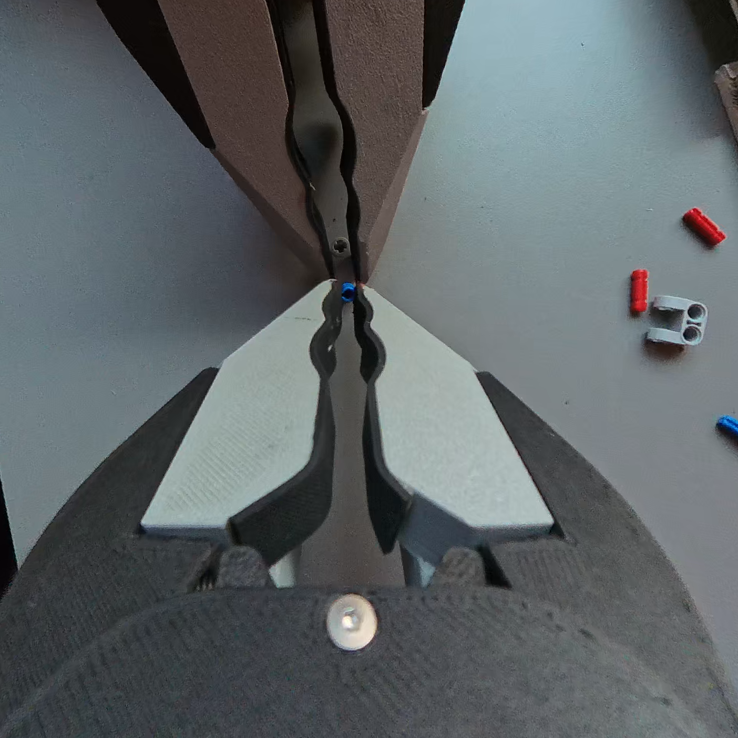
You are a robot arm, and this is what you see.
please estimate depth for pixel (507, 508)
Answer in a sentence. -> The camera sees pixel (507, 508) at a depth of 7 centimetres.
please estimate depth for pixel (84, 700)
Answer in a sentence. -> The camera sees pixel (84, 700) at a depth of 5 centimetres.
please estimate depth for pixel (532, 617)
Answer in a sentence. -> The camera sees pixel (532, 617) at a depth of 5 centimetres.
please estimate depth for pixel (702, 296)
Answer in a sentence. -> The camera sees pixel (702, 296) at a depth of 16 centimetres.
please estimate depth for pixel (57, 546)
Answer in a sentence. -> The camera sees pixel (57, 546) at a depth of 6 centimetres.
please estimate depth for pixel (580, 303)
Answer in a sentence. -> The camera sees pixel (580, 303) at a depth of 16 centimetres.
